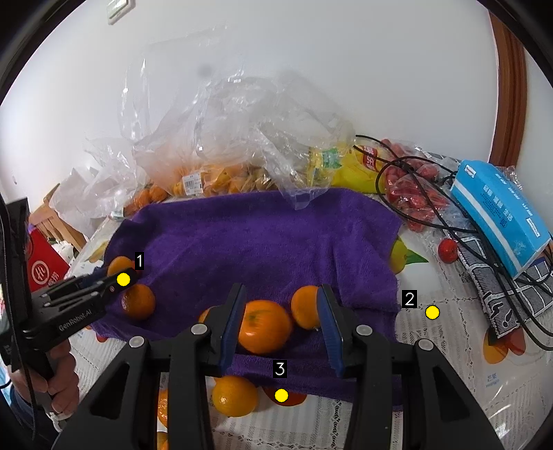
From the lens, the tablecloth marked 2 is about 15.2 cm away.
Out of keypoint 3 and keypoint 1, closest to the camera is keypoint 3.
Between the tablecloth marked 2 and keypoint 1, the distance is 29.8 cm.
